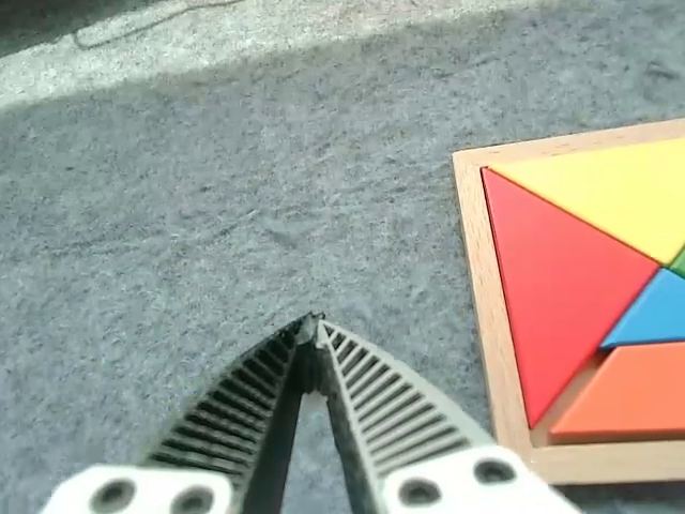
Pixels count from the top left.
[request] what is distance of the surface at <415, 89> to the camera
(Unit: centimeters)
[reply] Its depth is about 22.1 centimeters.
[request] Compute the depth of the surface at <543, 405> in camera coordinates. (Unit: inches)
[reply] Maybe 5.6 inches.
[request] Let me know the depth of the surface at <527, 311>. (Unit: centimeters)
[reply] About 15.6 centimeters.
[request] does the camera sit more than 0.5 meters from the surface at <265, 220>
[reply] nope
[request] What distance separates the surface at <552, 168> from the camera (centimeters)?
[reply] It's about 17.7 centimeters away.
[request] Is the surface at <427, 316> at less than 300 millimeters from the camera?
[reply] yep
